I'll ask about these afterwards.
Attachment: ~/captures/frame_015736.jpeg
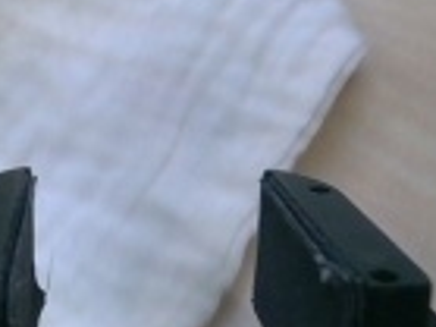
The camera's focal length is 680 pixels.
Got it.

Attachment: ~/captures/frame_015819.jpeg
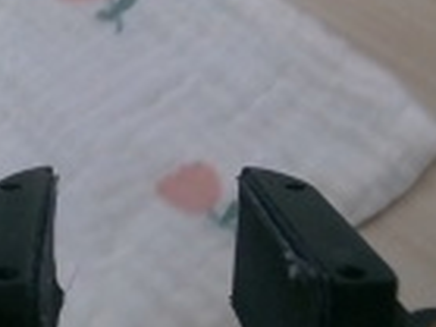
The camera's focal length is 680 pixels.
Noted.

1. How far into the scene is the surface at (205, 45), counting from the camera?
192 mm or so.
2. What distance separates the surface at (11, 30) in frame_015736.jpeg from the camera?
Looks like 169 mm.
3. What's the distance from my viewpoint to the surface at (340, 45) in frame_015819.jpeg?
I'd estimate 192 mm.
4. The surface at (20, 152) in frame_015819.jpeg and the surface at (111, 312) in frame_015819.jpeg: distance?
That's roughly 50 mm.
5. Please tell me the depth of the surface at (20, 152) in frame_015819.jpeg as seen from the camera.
Depth: 172 mm.
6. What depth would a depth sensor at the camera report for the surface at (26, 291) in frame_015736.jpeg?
That's 81 mm.
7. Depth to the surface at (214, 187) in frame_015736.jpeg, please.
The depth is 121 mm.
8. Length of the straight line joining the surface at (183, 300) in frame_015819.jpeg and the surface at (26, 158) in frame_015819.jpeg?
Best guess: 55 mm.
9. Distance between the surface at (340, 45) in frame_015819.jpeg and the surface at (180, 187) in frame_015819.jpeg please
~60 mm
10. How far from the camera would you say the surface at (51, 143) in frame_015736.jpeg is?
It's roughly 141 mm from the lens.
